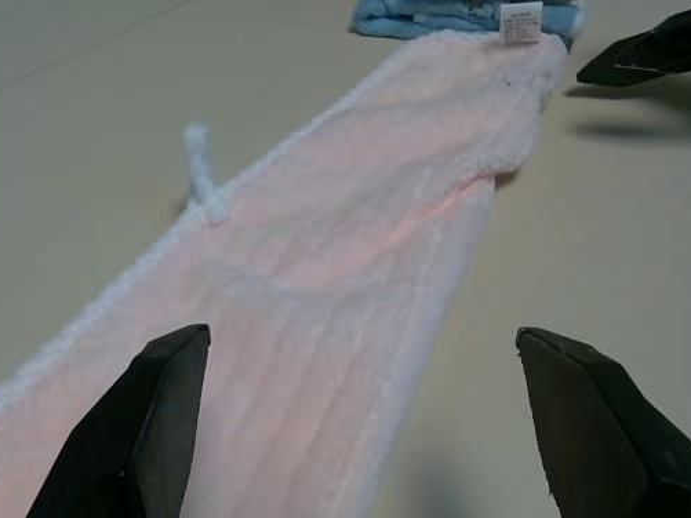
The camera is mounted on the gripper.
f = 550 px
**Question:** Distance between pixel column 148, row 283 and pixel column 425, row 391 please
Measure in cm. Leave out the unit.
**Answer:** 11.7

**Question:** Estimate depth: pixel column 80, row 175. Measure in cm. Leave out the unit.
**Answer:** 31.1

**Question:** 10 cm — is pixel column 370, row 376 closer than that to the camera? Write 1 for yes and 0 for no.
**Answer:** 0

